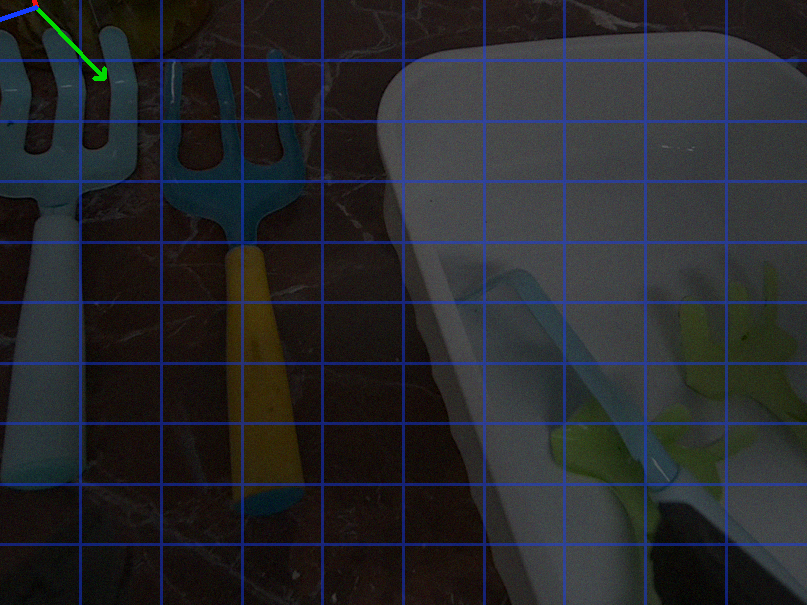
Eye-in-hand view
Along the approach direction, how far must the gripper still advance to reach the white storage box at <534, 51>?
0.211 metres
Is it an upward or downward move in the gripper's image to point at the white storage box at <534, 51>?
up
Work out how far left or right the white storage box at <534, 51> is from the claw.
right: 0.074 metres
